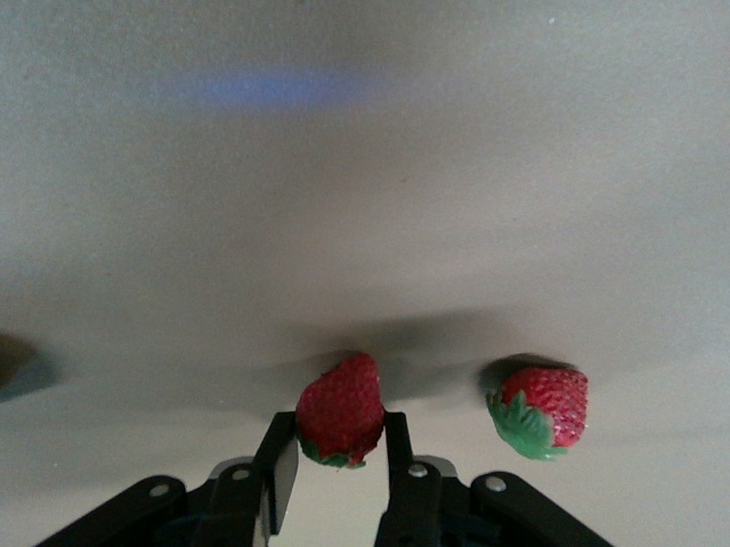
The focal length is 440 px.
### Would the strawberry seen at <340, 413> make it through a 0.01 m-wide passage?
No

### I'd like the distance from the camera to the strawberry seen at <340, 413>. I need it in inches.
5.6 in

